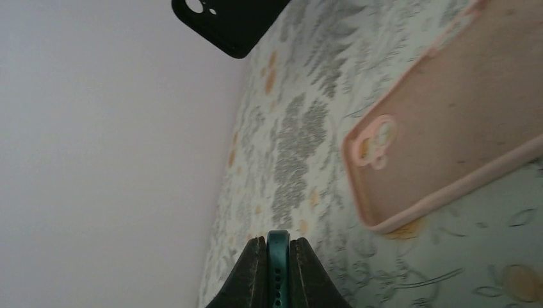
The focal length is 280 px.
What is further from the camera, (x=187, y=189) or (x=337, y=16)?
(x=187, y=189)

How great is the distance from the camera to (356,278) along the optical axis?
0.587 ft

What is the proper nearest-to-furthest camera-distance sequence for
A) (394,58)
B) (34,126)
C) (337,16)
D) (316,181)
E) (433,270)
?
1. (433,270)
2. (394,58)
3. (316,181)
4. (337,16)
5. (34,126)

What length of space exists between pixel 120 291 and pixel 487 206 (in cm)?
59.1

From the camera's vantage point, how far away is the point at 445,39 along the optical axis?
15.1 cm

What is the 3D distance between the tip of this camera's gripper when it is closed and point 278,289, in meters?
0.01

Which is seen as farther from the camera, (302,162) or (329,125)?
(302,162)

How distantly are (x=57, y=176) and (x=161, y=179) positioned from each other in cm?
16.3

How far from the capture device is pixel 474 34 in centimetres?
13.7

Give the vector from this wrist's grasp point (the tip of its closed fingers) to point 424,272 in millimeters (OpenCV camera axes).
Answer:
(75, 25, 43)

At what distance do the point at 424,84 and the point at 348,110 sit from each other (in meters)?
0.07

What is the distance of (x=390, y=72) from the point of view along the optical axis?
19.0cm

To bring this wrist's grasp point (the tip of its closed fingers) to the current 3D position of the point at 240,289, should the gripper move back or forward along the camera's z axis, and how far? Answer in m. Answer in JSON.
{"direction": "back", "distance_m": 0.035}

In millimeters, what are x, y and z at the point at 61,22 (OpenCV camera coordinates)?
(-346, -214, 449)

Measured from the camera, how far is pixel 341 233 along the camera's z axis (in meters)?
0.20

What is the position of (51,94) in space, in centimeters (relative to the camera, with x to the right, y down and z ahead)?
(-36.2, -9.7, 44.9)

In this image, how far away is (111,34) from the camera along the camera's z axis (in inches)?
18.81

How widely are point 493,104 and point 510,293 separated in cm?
7.8

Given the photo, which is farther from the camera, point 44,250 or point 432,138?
point 44,250

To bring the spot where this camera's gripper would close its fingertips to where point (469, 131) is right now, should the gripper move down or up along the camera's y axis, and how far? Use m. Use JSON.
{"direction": "up", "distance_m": 0.044}

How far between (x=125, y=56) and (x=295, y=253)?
1.737 feet

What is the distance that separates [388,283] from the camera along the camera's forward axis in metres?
0.16

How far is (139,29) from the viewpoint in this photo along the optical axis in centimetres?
49.5

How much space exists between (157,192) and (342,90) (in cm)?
42.0

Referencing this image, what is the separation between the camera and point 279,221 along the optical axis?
11.74 inches

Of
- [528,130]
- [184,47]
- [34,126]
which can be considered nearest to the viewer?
[528,130]

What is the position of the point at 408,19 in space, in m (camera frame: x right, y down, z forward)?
(0.092, -0.090, 0.184)
